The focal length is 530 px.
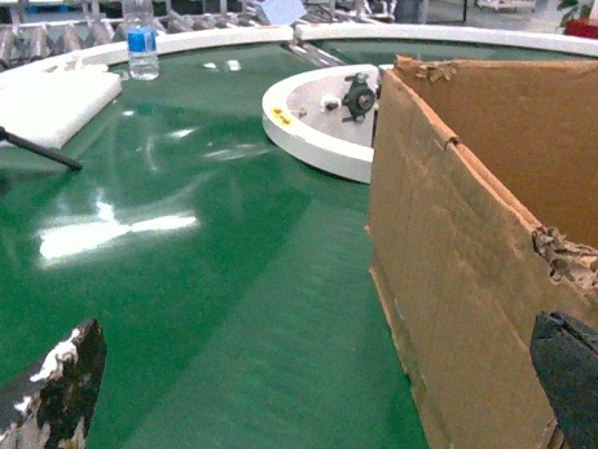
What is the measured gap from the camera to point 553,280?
18.7 centimetres

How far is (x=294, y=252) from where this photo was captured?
553mm

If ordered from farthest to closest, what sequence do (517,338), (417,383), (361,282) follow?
(361,282) → (417,383) → (517,338)

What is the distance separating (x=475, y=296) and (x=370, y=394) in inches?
6.64

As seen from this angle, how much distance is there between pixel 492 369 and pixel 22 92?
92.0cm

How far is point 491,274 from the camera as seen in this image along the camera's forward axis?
23.4cm

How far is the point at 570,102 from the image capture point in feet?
1.485

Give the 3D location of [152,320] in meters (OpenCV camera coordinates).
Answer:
(-0.129, 0.084, 0.456)

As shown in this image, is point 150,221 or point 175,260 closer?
point 175,260

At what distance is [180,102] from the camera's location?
0.991 meters

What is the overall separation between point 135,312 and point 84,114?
529 mm

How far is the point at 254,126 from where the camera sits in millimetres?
888

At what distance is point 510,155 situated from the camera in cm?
47.0

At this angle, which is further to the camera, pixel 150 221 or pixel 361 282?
pixel 150 221

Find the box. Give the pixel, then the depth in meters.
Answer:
(464,271), 0.265 meters

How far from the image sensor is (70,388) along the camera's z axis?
0.083m

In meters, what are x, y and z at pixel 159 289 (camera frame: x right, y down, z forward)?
(-0.133, 0.062, 0.494)

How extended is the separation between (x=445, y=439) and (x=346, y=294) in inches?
7.58
